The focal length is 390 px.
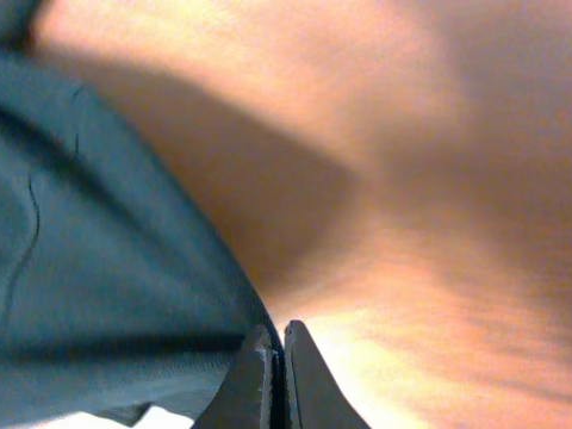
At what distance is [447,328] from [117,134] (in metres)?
0.207

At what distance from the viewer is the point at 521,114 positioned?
211 millimetres

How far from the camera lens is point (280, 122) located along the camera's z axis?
8.69 inches

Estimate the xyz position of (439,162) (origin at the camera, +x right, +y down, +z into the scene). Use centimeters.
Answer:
(8.3, -2.8, 21.0)

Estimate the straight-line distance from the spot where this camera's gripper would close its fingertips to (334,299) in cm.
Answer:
11.4

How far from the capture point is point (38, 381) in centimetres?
20.2

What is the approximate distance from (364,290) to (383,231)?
33 millimetres

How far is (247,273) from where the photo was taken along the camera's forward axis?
21.0 centimetres

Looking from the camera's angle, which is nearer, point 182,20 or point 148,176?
point 148,176

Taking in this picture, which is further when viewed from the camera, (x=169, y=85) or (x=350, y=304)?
(x=169, y=85)

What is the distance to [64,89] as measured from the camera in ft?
0.753

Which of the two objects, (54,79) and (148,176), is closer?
(148,176)

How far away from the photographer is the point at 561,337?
194 mm

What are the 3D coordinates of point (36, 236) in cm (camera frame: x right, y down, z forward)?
(-14.2, 1.3, 21.5)

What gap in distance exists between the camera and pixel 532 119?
210mm

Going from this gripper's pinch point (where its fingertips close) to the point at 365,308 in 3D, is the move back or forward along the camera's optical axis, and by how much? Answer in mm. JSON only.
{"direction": "forward", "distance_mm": 108}

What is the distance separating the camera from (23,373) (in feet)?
0.666

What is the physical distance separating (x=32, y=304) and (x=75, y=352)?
3.7 cm

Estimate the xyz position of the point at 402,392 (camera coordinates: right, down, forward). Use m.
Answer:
(0.058, 0.090, 0.195)

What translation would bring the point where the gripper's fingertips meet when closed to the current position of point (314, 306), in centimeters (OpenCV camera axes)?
(1.8, 1.4, 11.0)

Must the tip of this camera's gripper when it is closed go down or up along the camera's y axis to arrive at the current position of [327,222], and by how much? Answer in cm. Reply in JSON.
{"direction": "up", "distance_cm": 3.0}

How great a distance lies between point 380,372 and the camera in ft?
0.648

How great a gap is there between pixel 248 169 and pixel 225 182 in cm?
1.5

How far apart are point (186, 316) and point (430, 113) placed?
0.563 ft

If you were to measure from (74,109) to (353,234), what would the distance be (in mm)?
180
